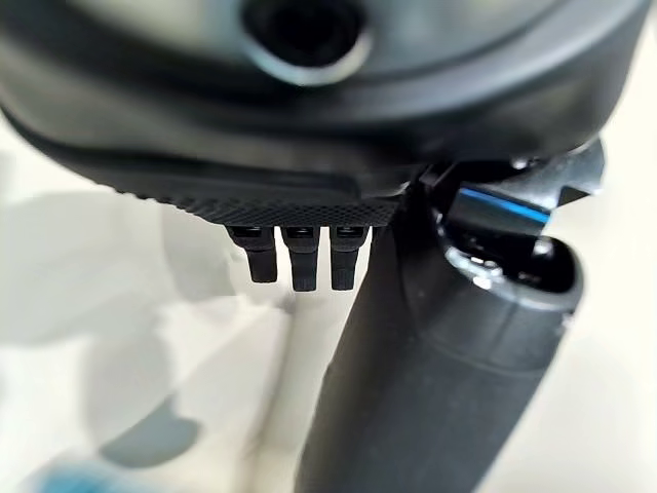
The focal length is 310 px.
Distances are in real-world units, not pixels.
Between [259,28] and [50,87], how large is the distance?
3.3 cm

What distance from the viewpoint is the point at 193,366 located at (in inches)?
9.25

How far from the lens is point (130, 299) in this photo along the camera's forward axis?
0.669ft

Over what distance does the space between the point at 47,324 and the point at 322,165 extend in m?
0.205

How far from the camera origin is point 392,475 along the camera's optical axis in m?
0.066

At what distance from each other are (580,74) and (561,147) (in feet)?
0.035

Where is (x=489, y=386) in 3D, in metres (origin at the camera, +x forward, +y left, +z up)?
(0.057, -0.027, -0.024)

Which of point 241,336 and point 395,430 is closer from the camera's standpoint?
point 395,430

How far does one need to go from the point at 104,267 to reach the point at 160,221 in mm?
45

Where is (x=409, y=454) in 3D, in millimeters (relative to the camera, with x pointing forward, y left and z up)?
(64, -14, -40)

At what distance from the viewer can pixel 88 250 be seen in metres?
0.185

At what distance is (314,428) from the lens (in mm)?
86

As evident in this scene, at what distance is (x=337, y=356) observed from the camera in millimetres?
79

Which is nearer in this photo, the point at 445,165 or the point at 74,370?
the point at 445,165

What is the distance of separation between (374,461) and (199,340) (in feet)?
0.692

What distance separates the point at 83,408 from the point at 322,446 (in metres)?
0.187

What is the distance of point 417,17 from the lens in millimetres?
42

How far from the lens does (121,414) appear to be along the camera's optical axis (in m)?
0.199

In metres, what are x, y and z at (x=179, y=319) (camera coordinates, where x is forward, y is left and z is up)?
(0.231, 0.122, -0.045)

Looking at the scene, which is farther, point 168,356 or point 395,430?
point 168,356

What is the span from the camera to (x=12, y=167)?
159 mm

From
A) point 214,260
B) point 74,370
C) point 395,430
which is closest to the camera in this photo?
point 395,430

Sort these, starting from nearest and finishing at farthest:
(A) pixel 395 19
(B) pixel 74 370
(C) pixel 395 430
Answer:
1. (A) pixel 395 19
2. (C) pixel 395 430
3. (B) pixel 74 370
